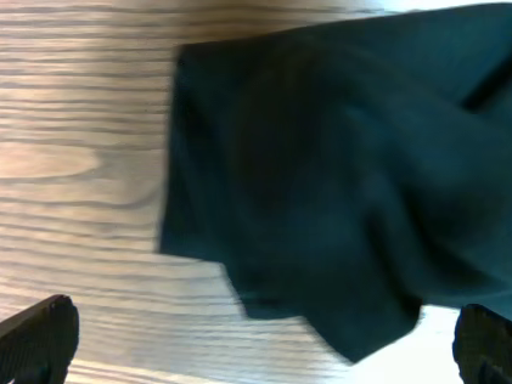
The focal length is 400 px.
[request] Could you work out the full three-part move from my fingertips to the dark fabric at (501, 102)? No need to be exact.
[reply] I'd say 7 cm right, 4 cm up and 5 cm forward.
